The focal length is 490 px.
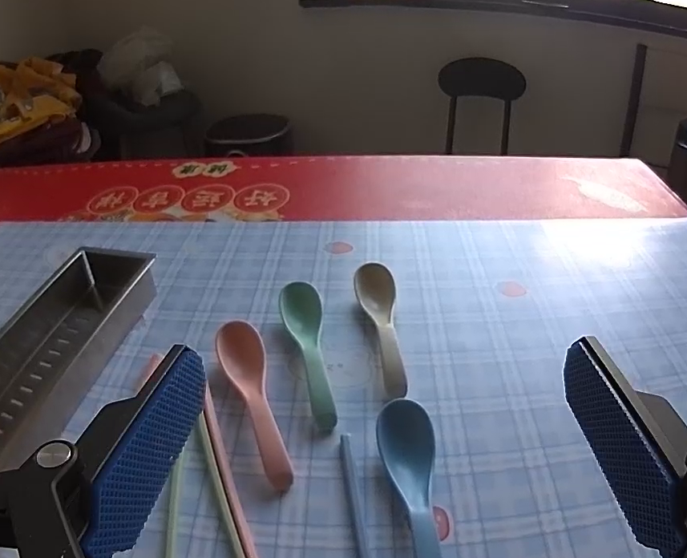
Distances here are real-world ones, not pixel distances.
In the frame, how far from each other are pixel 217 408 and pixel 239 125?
1.11m

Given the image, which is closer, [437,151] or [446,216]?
[446,216]

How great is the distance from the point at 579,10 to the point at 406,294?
1254mm

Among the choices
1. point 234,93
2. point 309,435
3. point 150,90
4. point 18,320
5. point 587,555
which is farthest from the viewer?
point 234,93

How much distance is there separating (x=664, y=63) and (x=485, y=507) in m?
1.58

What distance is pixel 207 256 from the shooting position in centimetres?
51.2

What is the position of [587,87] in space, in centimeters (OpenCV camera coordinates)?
(74.9, -57.7, 131.1)

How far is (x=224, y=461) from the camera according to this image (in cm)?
30.2

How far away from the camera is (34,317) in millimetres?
382

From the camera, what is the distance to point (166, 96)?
46.86 inches

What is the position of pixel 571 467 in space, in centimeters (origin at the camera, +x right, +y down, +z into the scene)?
(14.6, 12.8, 28.5)

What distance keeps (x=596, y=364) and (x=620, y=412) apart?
0.01 meters

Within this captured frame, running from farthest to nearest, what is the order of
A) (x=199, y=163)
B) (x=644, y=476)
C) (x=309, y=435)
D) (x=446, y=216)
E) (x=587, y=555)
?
1. (x=199, y=163)
2. (x=446, y=216)
3. (x=309, y=435)
4. (x=587, y=555)
5. (x=644, y=476)

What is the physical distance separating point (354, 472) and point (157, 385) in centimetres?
23.0

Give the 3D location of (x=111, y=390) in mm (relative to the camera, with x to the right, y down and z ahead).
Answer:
(-182, 91, 355)

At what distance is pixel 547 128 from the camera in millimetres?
1390

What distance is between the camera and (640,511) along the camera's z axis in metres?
0.07

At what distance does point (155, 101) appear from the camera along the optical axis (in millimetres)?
1153

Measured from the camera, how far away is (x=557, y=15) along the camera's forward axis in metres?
1.20

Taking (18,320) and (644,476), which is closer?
(644,476)

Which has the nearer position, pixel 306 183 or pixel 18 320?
pixel 18 320

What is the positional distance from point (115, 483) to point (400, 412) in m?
0.26

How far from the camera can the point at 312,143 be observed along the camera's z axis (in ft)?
4.72
